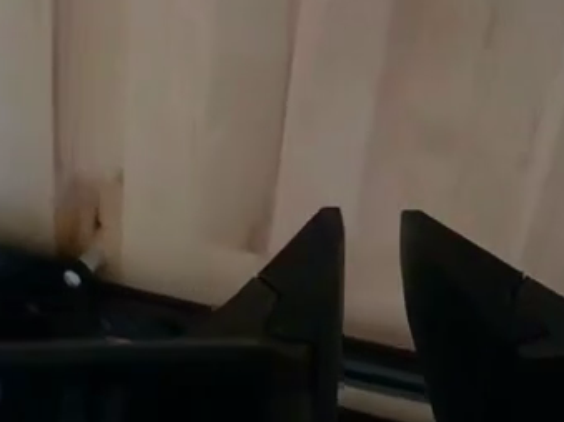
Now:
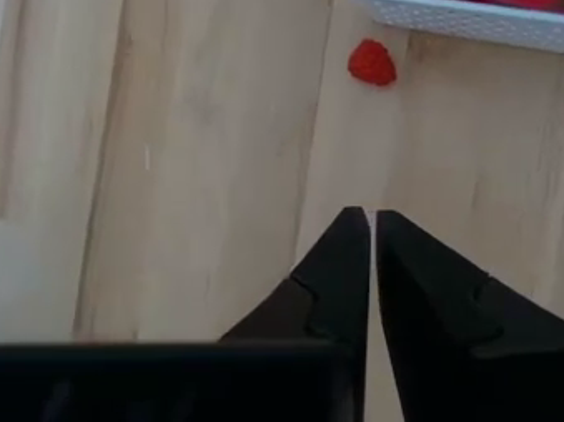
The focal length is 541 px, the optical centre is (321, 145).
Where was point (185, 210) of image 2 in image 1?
[162, 41]
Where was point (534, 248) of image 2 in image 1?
[546, 80]
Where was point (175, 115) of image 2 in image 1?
out of view
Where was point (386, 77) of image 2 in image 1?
out of view
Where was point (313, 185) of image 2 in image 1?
[308, 11]
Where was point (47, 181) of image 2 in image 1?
out of view
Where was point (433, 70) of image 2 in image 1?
out of view
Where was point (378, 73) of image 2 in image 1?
out of view
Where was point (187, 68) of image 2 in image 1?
out of view
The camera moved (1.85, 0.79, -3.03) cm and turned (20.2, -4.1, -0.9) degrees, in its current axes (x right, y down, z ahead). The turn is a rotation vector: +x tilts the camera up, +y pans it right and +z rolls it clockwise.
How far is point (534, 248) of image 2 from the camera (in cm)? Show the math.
In image 1: (546, 80)
Lens distortion: small
Without the rotation = (546, 80) rotated by (-20.2, 4.1, 0.9) degrees = (598, 279)
Disparity in x = 598 − 534 = 64 px
Pixels from centre = 598 − 321 = 277 px
Depth = (focal length × move right − pixels from centre × move ahead) ÷ disparity = (541 × 1.85 − 277 × (-3.03)) ÷ 64 = (1000.85 − (-839.31)) ÷ 64 = 1840.16 ÷ 64 = 28.8 cm
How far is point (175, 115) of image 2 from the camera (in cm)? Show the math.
In image 1: out of view, so can't triangulate
Estimated depth ≈ 33.6 cm
